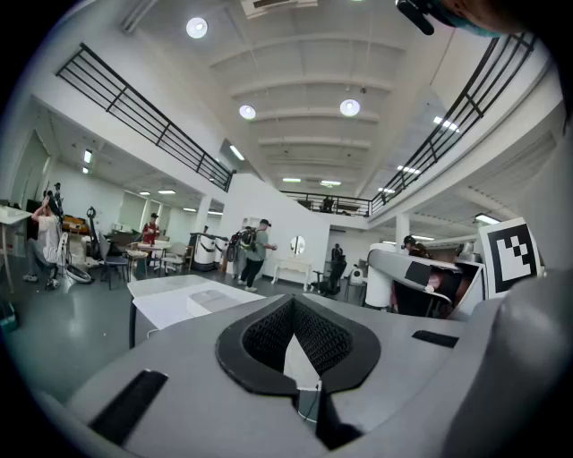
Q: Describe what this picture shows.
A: A wide fisheye view of a bright, high-ceilinged workspace with people, tables, chairs and railed upper levels, seen past a grey device in the foreground.
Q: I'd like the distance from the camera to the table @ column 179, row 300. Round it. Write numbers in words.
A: two feet
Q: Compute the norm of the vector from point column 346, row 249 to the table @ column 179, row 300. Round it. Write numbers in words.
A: twenty-one feet
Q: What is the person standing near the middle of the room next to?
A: The person is standing next to a white wall.
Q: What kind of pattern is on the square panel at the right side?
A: A black and white blocky marker pattern
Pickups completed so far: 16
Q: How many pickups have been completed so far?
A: 16 pickups
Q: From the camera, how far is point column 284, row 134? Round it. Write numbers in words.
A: eighteen feet
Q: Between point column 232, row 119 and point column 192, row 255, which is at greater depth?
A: point column 232, row 119
